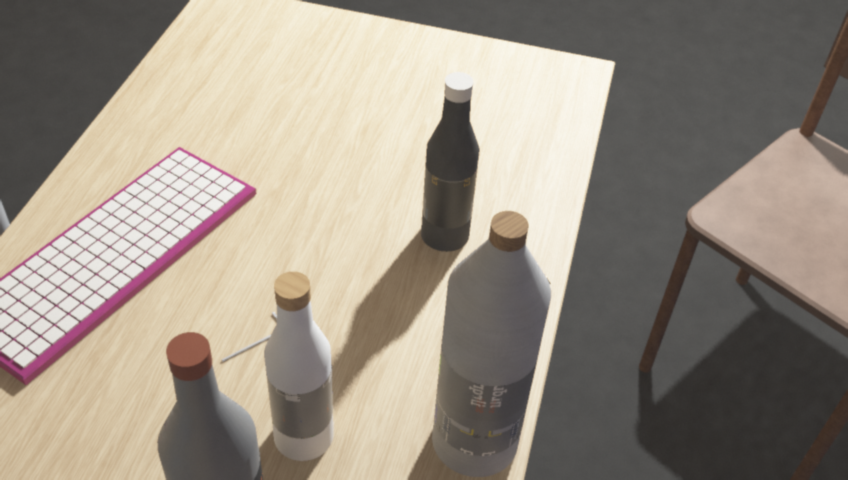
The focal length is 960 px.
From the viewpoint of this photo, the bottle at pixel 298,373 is 3 ft away.
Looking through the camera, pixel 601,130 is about 9 ft away.
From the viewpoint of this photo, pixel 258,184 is 4 ft away.
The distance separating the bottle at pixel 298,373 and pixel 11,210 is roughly 6 ft.
